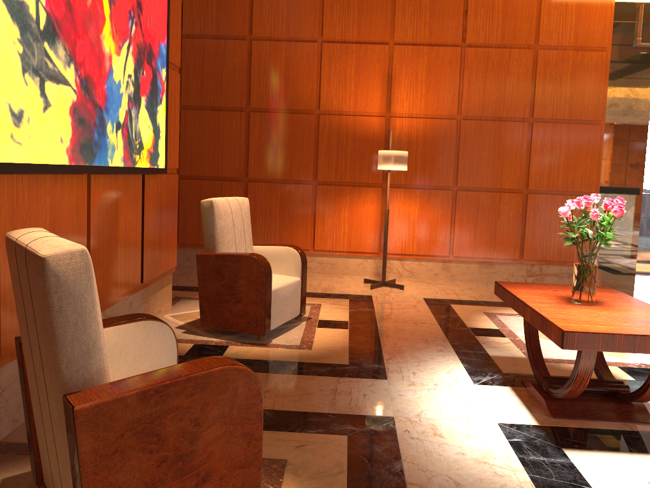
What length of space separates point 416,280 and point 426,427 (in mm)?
3847

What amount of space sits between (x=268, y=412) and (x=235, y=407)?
1122 millimetres

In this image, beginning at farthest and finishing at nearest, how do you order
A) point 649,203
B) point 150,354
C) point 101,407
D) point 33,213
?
point 649,203 > point 33,213 > point 150,354 > point 101,407

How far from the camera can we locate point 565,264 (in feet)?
21.2

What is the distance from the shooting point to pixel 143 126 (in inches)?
141

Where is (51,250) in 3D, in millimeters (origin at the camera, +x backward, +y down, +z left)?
(-1455, 75, 708)

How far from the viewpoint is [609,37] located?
20.4 ft

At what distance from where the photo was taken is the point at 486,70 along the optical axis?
20.6 ft

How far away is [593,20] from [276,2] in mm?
3511

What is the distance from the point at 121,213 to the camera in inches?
136

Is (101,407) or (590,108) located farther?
(590,108)

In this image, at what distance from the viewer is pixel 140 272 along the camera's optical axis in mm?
3820

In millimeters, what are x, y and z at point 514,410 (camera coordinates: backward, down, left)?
(-2911, 976, -981)

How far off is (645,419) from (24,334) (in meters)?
2.85

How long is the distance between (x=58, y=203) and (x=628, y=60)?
20.0 ft

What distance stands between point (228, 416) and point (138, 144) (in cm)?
228

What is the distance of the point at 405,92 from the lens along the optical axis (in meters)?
6.35

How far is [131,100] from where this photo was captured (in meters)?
3.37

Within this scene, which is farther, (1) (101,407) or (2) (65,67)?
(2) (65,67)

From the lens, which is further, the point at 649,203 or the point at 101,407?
the point at 649,203

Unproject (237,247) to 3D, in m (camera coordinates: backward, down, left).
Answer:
(-4.27, 0.20, 0.66)

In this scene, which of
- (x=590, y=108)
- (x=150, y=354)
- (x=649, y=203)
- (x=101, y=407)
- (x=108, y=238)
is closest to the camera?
(x=101, y=407)

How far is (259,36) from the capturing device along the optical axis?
6378 mm
